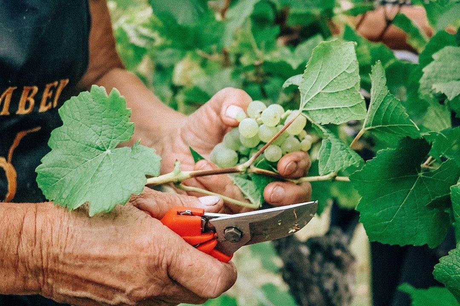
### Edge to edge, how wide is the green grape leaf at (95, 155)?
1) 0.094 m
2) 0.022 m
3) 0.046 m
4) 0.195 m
1)

